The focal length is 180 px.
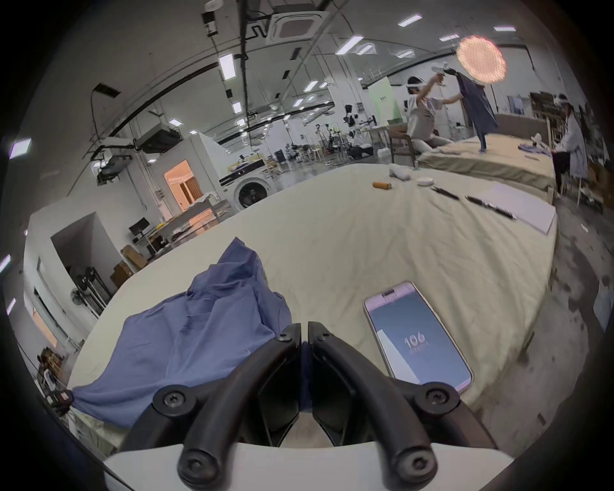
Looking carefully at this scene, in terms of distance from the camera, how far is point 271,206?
2.738ft

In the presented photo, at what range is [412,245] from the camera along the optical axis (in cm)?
27.9

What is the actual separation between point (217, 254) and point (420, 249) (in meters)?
0.590

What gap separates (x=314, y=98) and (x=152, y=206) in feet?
27.443

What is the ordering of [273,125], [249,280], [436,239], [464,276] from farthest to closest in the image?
[273,125] > [249,280] > [436,239] > [464,276]

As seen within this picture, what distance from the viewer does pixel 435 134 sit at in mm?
1550

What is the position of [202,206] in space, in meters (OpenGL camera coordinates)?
(-1.216, 0.459, -1.853)

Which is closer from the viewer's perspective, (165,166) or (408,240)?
(408,240)

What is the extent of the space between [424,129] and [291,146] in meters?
7.036

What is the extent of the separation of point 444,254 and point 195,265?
2.312ft

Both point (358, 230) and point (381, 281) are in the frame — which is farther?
point (358, 230)

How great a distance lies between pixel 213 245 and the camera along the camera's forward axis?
27.40 inches

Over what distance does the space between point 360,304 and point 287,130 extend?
8.722 meters

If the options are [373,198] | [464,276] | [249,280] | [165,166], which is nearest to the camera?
[464,276]

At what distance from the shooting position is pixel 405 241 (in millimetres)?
293

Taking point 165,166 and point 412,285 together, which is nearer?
point 412,285

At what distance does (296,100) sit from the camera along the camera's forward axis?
22.037 feet

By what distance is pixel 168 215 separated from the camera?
214.80 inches

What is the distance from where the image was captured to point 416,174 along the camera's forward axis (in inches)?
22.14

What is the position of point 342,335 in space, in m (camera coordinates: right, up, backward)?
(0.042, -0.108, -0.200)

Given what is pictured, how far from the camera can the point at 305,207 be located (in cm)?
63.4

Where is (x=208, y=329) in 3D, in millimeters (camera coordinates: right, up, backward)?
(-167, -142, -257)

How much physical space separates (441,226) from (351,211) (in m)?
0.240
